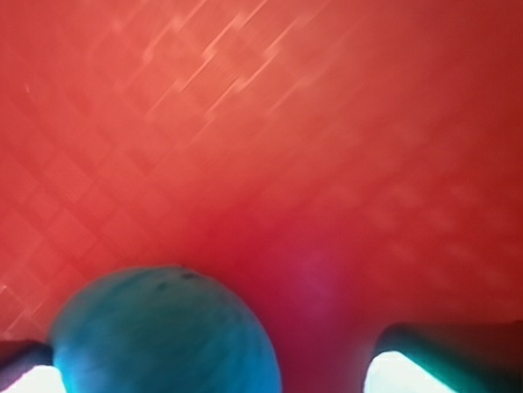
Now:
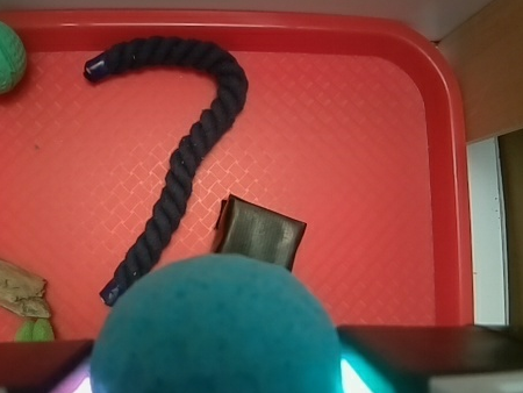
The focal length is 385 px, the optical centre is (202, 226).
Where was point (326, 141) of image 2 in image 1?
out of view
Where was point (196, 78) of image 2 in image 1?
out of view
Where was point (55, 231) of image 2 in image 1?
out of view
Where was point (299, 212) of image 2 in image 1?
out of view
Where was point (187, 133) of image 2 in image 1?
out of view
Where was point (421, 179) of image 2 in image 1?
out of view
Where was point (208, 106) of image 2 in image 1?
out of view
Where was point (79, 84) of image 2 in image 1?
out of view
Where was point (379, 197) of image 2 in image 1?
out of view
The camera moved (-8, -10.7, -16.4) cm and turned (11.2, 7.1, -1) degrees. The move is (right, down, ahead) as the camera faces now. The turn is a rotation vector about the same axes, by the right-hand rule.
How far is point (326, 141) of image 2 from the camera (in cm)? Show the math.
In image 1: out of view, so can't triangulate
Depth ≈ 23.5 cm
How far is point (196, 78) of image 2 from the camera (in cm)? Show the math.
In image 1: out of view, so can't triangulate
Depth ≈ 22.9 cm
